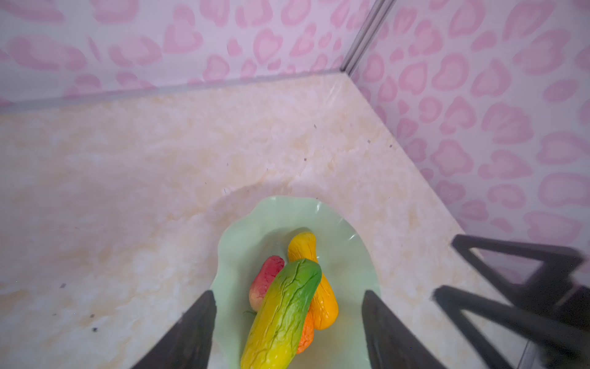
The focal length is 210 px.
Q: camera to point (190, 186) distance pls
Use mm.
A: 329
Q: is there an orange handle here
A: No.
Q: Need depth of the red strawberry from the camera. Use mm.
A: 256
